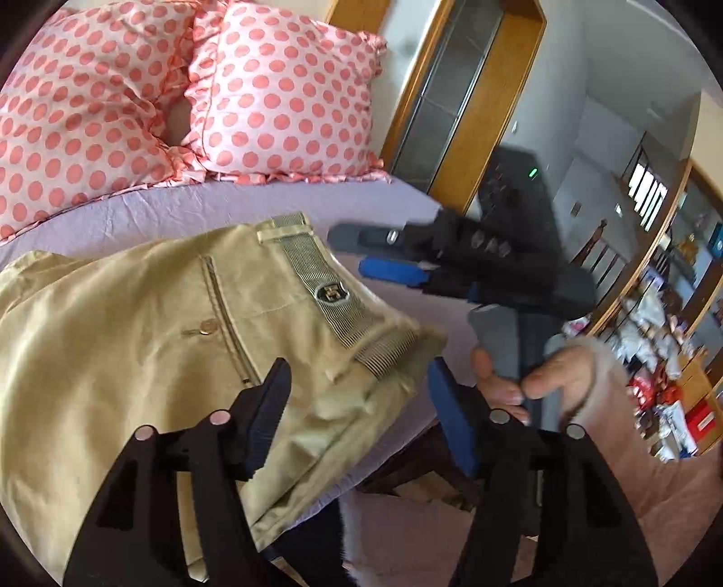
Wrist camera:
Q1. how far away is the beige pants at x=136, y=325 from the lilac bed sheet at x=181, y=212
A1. Looks like 0.208 metres.

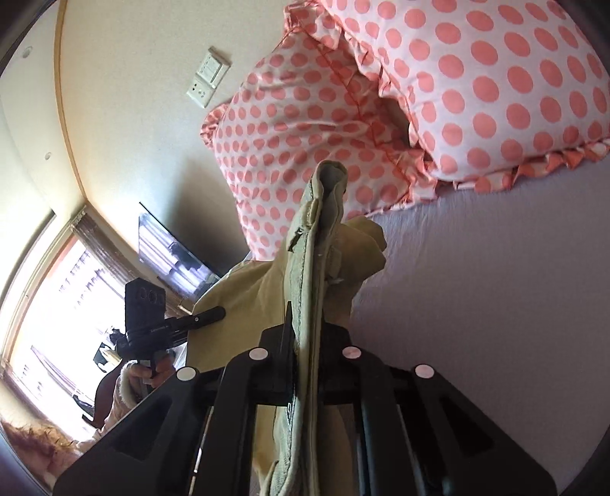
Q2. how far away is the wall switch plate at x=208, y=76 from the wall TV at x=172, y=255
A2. Looks like 0.932 metres.

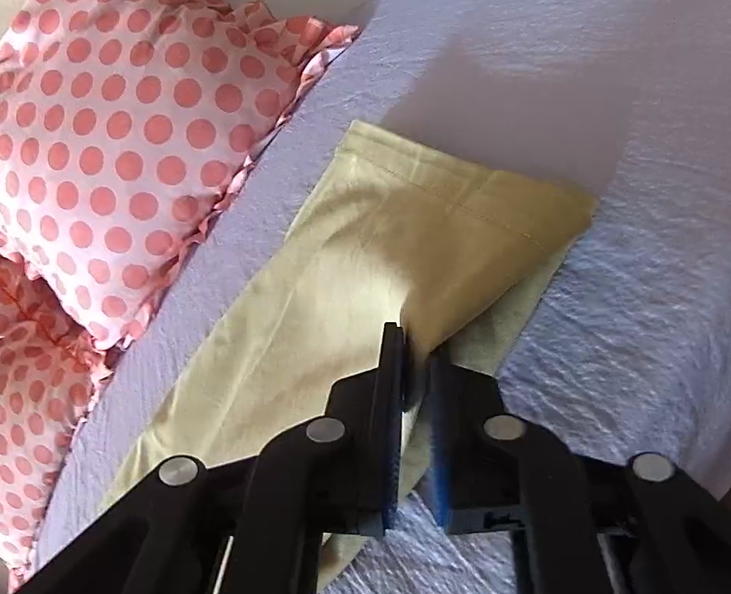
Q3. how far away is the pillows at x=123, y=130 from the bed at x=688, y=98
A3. Looks like 0.446 metres.

